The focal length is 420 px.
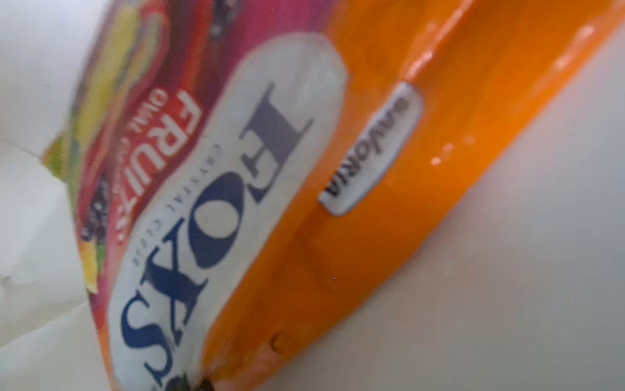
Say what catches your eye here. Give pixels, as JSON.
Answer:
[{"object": "orange packet", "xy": [427, 112]}]

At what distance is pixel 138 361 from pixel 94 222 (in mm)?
43

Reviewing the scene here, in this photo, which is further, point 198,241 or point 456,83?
point 198,241

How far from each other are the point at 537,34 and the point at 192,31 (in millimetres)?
74

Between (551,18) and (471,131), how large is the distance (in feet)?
0.056

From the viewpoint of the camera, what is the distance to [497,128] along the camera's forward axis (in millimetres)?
72

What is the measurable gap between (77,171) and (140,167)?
3.9cm

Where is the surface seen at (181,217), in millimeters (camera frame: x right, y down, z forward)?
(-33, 5, 100)

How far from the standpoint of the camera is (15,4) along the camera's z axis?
12.6 cm

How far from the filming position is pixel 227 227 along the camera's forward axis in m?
0.097

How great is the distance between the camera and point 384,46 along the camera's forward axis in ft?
0.241

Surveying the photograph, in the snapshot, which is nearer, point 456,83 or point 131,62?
point 456,83

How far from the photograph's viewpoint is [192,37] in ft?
0.341

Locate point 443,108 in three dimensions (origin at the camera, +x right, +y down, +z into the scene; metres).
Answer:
(0.019, -0.013, 0.073)

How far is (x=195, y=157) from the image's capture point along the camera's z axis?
0.101 meters

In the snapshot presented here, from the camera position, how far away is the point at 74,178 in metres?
0.129

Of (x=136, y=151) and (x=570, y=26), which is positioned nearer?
(x=570, y=26)

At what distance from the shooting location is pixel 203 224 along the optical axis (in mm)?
98
